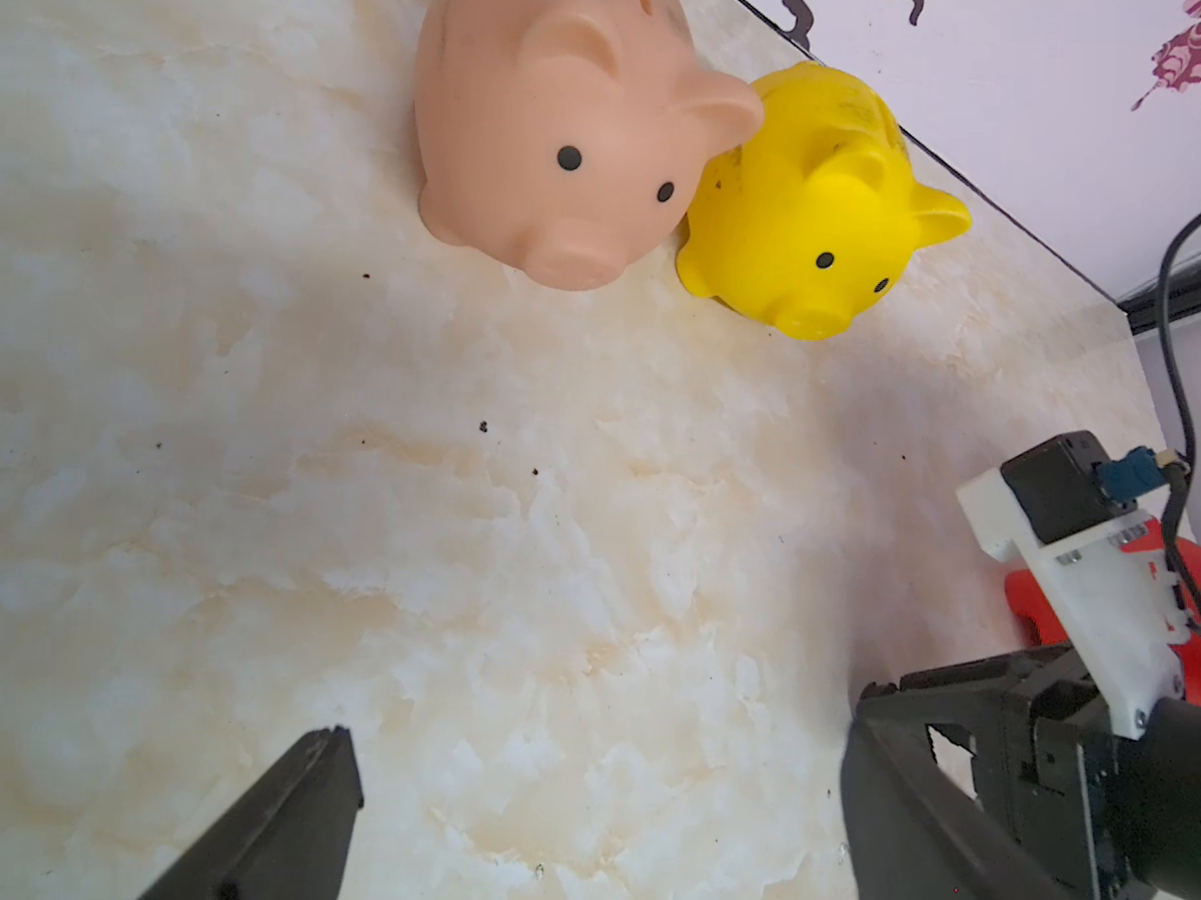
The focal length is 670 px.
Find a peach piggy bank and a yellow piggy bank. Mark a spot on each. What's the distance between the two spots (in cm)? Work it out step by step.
Peach piggy bank: pixel (577, 119), depth ≈ 19.6 cm
Yellow piggy bank: pixel (809, 219), depth ≈ 27.1 cm
Gap across the image ≈ 9.3 cm
Depth gap = 27.1 − 19.6 = 7.5 cm
Straight-line distance = √(gap across the image² + depth gap²) = √(9.3² + 7.5²) = 11.9 cm
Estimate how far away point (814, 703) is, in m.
0.294
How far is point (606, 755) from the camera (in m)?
0.233
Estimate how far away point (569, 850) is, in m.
0.216
